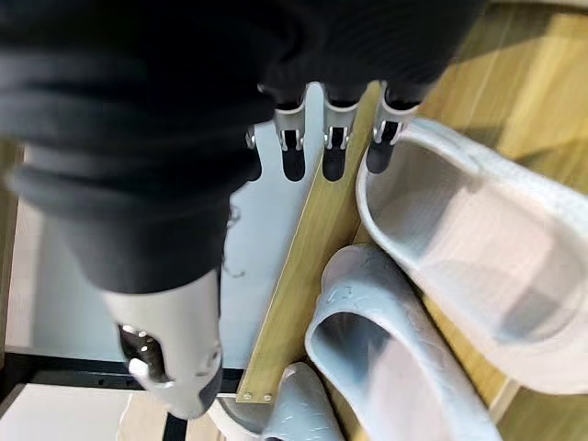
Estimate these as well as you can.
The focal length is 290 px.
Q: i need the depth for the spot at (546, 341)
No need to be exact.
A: 13 centimetres
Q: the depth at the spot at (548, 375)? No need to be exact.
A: 13 centimetres
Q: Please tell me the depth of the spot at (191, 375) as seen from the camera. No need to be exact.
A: 8 centimetres
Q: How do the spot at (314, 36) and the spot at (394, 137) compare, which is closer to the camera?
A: the spot at (314, 36)
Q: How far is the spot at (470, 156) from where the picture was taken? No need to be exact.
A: 16 centimetres
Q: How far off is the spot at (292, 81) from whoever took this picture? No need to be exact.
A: 6 centimetres
